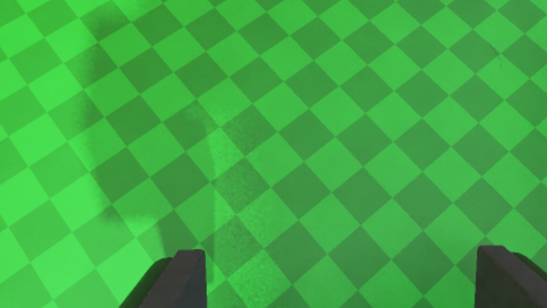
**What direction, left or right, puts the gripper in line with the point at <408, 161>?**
right

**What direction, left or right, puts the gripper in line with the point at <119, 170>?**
left

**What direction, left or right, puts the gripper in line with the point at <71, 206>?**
left

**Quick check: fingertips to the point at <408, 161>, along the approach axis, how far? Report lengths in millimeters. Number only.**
40

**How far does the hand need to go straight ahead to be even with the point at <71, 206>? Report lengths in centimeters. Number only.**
3.3

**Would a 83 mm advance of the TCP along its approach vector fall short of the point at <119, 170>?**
no

